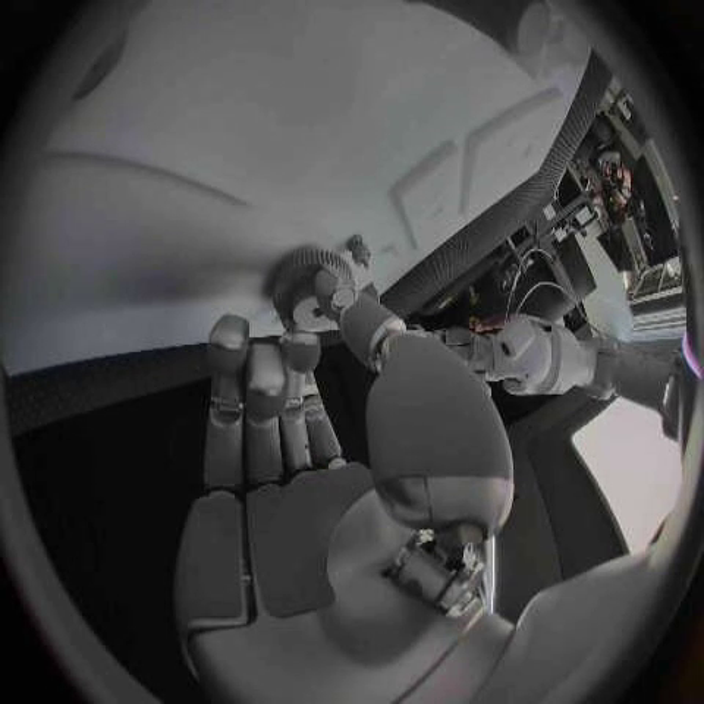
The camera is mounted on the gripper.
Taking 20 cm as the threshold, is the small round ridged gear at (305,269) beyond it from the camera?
No

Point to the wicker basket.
No wicker basket visible

